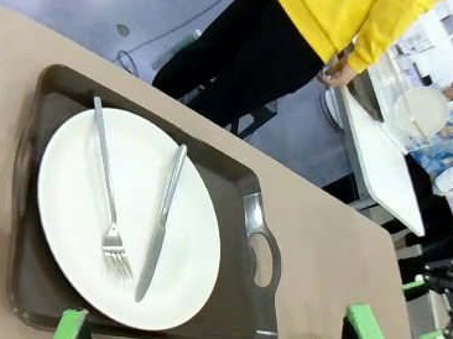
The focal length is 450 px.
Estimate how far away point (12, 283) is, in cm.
35.6
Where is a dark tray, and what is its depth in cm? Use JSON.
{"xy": [238, 321], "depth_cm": 58.5}
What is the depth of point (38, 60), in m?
0.48
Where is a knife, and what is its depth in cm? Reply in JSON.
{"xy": [157, 238], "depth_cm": 50.7}
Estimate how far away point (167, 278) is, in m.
0.50
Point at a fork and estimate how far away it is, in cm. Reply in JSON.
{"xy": [114, 250], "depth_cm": 45.3}
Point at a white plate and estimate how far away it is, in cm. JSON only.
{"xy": [72, 197], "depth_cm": 43.4}
